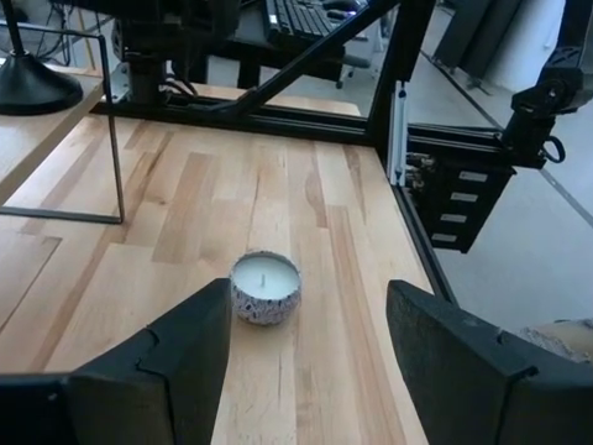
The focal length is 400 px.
- closer to camera (point (x=134, y=294) vs point (x=208, y=228)): point (x=134, y=294)
- camera proximity point (x=356, y=184) vs the candle tin: the candle tin
